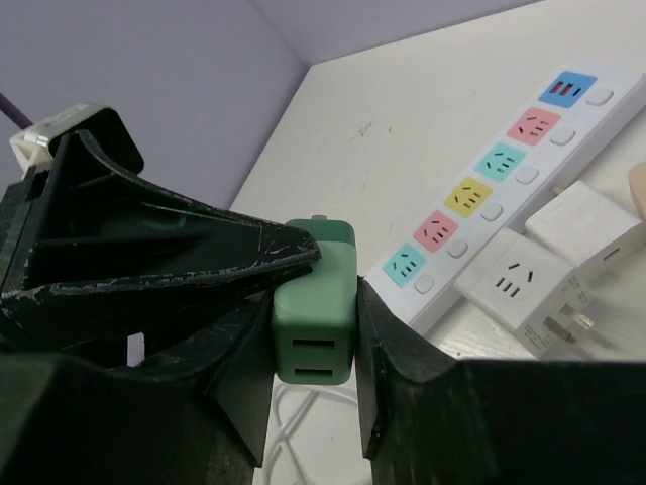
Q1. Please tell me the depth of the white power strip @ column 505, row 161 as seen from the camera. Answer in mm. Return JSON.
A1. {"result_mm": 351}

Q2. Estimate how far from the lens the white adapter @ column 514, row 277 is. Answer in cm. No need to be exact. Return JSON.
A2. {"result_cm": 27}

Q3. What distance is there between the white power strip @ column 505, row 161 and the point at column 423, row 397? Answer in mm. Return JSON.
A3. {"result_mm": 352}

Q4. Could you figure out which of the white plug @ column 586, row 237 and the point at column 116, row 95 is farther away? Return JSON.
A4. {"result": "point at column 116, row 95"}

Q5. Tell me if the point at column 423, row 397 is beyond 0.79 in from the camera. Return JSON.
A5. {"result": true}

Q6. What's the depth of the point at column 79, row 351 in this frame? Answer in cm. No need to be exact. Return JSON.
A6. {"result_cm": 12}

